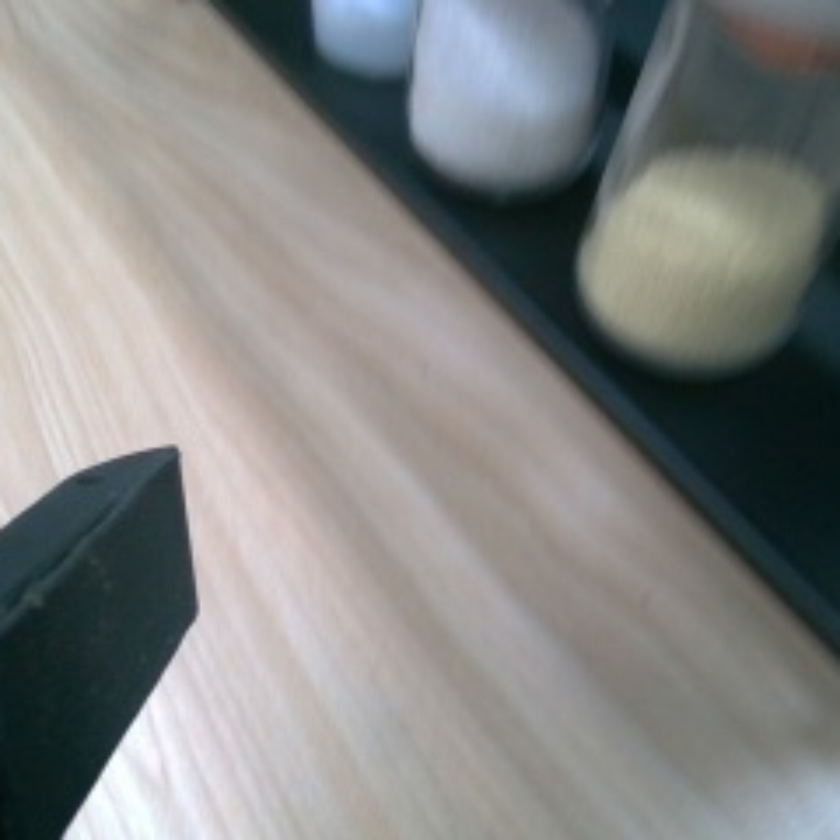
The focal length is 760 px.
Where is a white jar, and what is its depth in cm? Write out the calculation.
Pixel: (505, 89)
Edge pixels: (407, 99), (600, 99)
Apparent span = 600 - 407 = 193 px
Actual span ≈ 6.0 cm
Distance = focal length × actual span / apparent span = 760 × 6.0 / 193 = 23.6 cm
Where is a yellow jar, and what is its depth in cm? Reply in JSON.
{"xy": [705, 211], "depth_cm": 17.9}
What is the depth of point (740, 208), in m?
0.175
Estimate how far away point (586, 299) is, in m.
0.219
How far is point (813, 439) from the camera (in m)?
0.210
